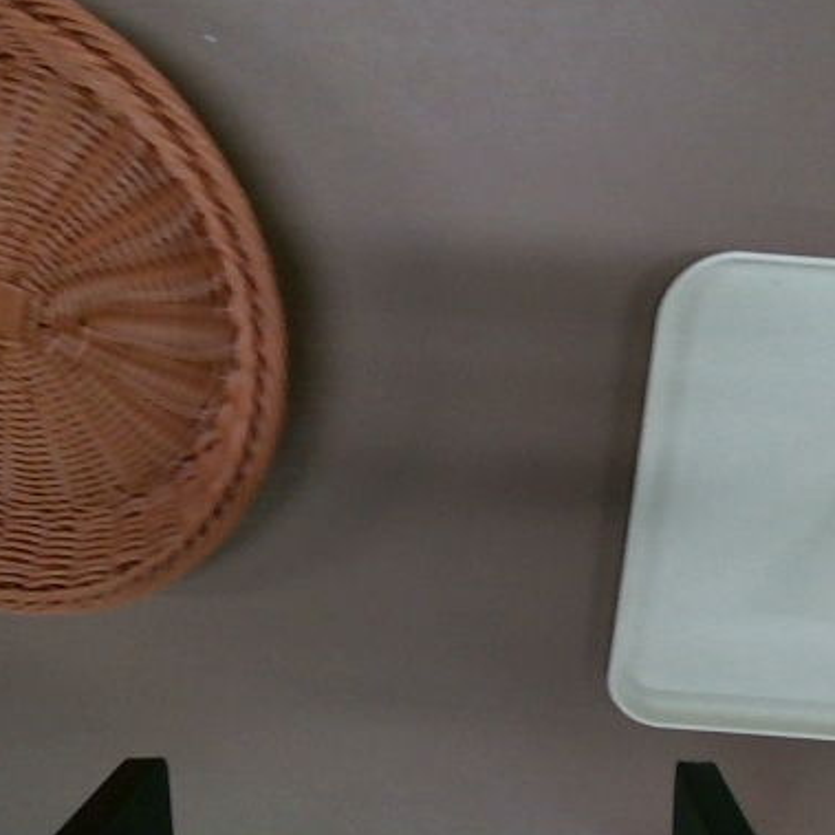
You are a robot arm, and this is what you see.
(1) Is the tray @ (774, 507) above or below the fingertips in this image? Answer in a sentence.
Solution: In the image, the tray @ (774, 507) is above the fingertips.
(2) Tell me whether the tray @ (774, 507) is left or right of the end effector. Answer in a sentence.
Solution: Horizontally, the tray @ (774, 507) is offset from the gripper to the right.
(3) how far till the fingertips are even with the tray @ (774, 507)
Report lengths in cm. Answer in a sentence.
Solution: The forward distance from the fingertips along the gripper's pointing direction to the tray @ (774, 507) is 28.0 centimeters.
